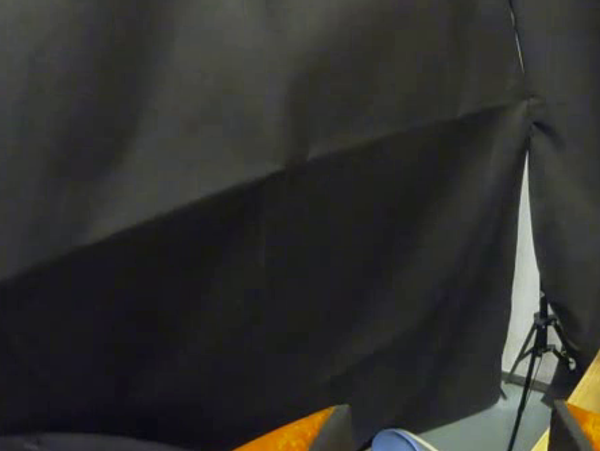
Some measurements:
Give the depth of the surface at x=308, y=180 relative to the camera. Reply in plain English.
From the lens, the surface at x=308, y=180 is about 53.0 centimeters away.

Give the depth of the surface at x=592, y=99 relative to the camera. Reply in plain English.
From the lens, the surface at x=592, y=99 is about 75.1 centimeters away.

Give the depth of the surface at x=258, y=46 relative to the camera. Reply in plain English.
From the lens, the surface at x=258, y=46 is about 44.3 centimeters away.

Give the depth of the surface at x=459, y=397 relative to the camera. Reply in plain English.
From the lens, the surface at x=459, y=397 is about 116.4 centimeters away.

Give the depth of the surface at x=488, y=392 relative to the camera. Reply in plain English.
From the lens, the surface at x=488, y=392 is about 122.9 centimeters away.

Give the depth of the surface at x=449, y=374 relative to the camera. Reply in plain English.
From the lens, the surface at x=449, y=374 is about 109.5 centimeters away.

